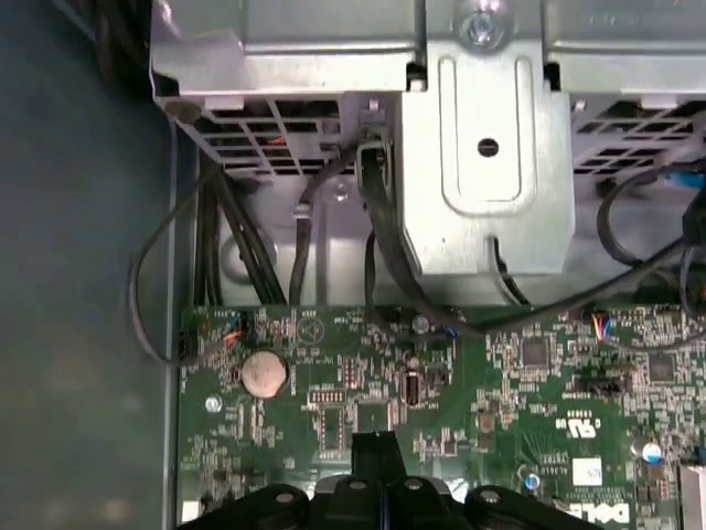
- At which pixel can you see the coin battery, and how far away, in inches?
- (263, 374), 8 inches
